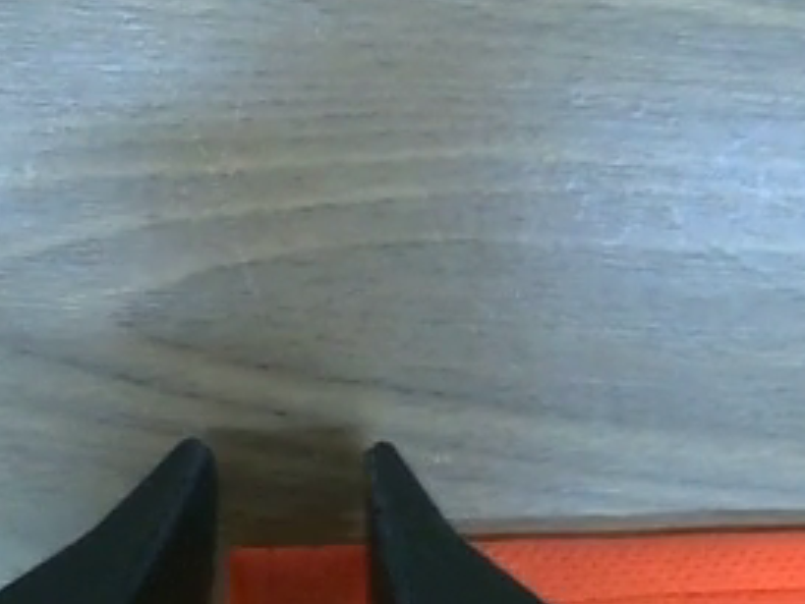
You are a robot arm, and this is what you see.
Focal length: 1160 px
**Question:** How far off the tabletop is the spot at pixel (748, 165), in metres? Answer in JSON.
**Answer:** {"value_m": 0.000}

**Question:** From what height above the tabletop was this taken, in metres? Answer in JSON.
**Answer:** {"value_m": 0.151}

